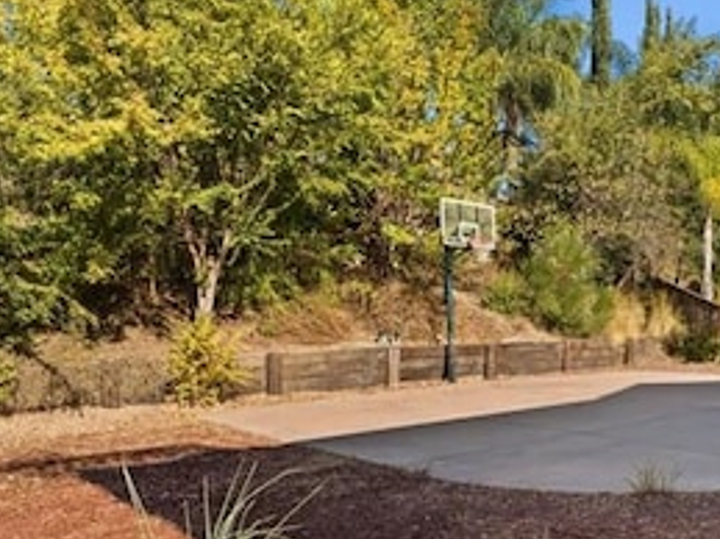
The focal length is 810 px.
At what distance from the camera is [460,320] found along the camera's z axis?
17724mm

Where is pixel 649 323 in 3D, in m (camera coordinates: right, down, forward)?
(7.16, 1.32, 19.00)

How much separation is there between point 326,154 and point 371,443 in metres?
6.31

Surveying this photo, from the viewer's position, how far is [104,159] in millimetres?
12034

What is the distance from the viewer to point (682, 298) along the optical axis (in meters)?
18.7

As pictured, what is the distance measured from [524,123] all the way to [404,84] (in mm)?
6517

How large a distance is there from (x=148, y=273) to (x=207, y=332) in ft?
9.87

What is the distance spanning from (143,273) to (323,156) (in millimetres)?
3566

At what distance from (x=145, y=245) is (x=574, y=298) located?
29.3 feet

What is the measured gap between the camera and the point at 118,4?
11713 millimetres

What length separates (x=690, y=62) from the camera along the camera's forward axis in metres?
20.1

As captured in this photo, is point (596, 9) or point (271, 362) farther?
point (596, 9)

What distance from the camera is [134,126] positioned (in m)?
11.5

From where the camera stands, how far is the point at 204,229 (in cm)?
1358

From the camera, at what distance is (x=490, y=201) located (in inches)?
727

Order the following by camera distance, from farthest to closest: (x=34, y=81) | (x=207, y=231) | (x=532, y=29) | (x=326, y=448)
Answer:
(x=532, y=29) > (x=207, y=231) > (x=34, y=81) > (x=326, y=448)

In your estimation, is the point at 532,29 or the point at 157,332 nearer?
the point at 157,332

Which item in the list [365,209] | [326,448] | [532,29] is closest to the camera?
[326,448]

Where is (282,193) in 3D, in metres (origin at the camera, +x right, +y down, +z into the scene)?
(-1.21, -1.29, 14.51)

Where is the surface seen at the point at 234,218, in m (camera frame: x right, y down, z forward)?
(-1.79, -0.77, 13.14)

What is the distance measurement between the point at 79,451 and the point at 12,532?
316 cm

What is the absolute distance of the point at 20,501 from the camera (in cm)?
600

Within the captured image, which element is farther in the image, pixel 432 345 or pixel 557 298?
pixel 557 298
